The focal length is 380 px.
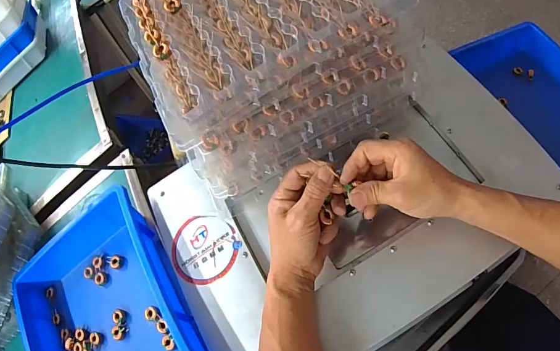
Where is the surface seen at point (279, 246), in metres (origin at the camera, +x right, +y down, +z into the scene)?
(-0.002, 0.073, 0.388)

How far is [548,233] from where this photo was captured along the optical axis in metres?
0.304

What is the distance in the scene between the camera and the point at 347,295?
411mm

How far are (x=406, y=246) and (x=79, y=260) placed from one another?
0.499 meters

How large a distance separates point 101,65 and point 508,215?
0.903 meters

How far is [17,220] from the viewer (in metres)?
0.592

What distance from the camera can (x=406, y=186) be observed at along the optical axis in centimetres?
34.9

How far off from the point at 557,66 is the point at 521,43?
98 mm

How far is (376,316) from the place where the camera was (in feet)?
1.274

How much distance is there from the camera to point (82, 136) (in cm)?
70.5

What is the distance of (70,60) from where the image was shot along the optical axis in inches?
34.95

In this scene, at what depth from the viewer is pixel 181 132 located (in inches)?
15.53

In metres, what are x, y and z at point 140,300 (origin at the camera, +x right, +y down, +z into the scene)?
(-0.208, 0.176, 0.506)

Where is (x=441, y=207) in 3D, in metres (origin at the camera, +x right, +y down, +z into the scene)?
(0.157, 0.031, 0.344)

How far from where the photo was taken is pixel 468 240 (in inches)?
15.73
